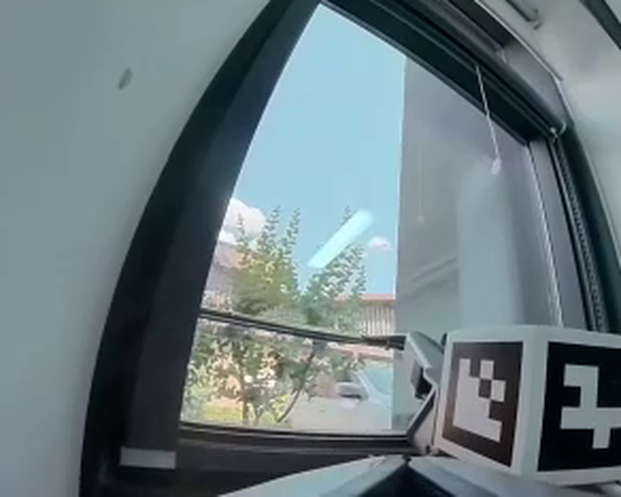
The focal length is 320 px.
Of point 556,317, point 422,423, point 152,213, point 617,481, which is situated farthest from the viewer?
point 556,317

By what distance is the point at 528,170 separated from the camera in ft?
2.359

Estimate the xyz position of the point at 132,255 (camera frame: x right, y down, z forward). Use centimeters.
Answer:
(-10.6, 0.2, 19.2)

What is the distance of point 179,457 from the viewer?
173 millimetres

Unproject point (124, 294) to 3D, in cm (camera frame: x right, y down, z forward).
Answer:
(-11.0, 2.3, 18.6)

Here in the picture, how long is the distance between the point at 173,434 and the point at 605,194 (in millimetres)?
889

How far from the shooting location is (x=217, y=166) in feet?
0.838

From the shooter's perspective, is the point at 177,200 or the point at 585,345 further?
the point at 177,200

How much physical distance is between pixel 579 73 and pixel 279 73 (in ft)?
3.197

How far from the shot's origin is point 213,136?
26.0 cm

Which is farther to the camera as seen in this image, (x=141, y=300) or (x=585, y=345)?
(x=141, y=300)

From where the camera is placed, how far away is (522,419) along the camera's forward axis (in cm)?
8.8

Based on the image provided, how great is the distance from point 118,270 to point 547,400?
21.8 cm

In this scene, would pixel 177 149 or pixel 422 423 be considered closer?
pixel 422 423

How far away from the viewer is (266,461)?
0.198 m

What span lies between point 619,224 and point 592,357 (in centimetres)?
70.1

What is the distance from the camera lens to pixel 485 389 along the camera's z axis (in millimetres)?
113

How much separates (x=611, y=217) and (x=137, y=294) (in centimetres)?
84.1

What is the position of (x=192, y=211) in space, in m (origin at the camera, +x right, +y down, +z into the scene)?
(-0.083, -0.027, 0.234)

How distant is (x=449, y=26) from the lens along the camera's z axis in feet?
1.848

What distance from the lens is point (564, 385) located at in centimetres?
8.7

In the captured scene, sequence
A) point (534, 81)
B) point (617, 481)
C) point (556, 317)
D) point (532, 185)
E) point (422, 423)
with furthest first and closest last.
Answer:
1. point (534, 81)
2. point (532, 185)
3. point (556, 317)
4. point (422, 423)
5. point (617, 481)

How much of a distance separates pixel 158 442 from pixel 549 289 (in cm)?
72.1
